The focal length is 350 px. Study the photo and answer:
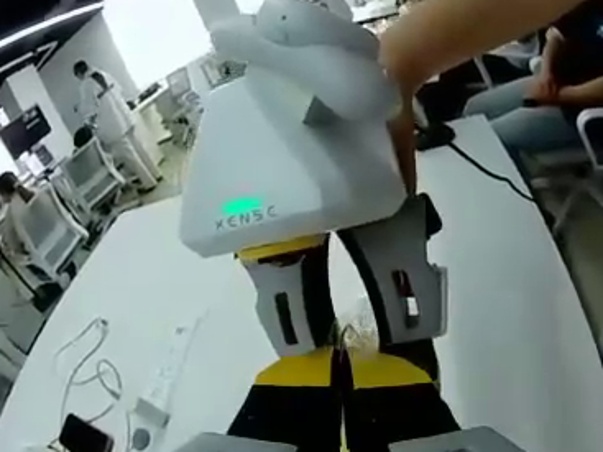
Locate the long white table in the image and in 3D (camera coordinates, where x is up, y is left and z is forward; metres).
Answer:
(513,334), at (-0.133, -0.238, 0.333)

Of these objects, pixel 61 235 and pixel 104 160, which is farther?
pixel 104 160

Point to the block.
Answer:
(344, 342)

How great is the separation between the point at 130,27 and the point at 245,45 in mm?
5931

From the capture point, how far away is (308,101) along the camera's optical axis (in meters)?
0.088

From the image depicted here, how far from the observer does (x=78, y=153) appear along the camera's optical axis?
8.310 ft

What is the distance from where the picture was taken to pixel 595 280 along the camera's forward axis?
37.84 inches

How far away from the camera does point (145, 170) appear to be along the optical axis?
3.483 meters

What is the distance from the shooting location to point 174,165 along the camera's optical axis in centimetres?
386.4

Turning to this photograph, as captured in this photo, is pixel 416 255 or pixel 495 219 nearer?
pixel 416 255

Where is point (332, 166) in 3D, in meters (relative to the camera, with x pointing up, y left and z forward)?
(0.015, -0.008, 0.090)

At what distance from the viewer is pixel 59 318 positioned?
0.786 m

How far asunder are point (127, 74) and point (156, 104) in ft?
4.181

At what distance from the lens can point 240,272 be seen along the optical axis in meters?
0.633

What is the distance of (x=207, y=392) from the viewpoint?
0.455 meters

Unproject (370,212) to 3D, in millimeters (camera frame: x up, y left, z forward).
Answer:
(4, -20, 98)

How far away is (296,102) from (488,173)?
1.870 ft

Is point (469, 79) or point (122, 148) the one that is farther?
point (122, 148)

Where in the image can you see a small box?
[79,449]

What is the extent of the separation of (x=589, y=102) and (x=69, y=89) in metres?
7.220

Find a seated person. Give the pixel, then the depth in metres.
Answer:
[597,53], 0.685 metres
